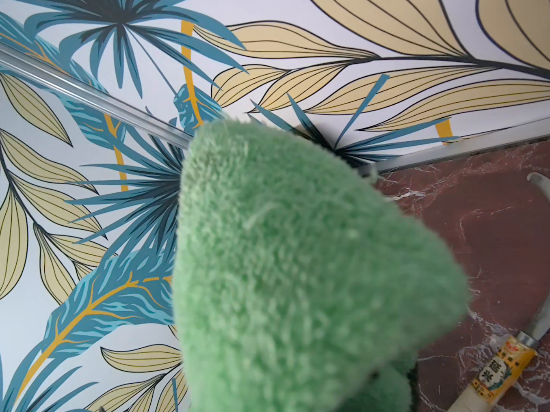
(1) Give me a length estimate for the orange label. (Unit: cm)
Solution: 6.0 centimetres.
